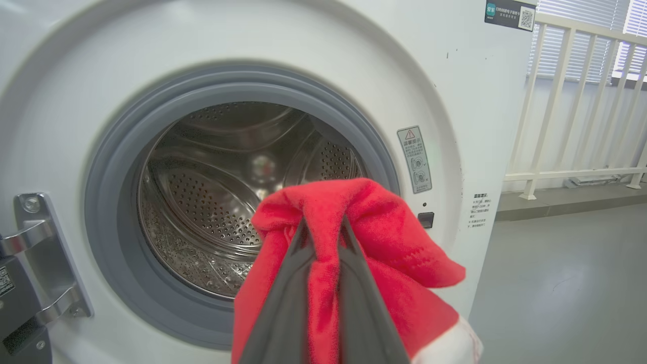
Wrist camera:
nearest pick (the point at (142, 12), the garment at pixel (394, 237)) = garment at pixel (394, 237)
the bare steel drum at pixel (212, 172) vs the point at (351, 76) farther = bare steel drum at pixel (212, 172)
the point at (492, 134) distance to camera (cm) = 27.9
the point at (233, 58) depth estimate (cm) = 21.4
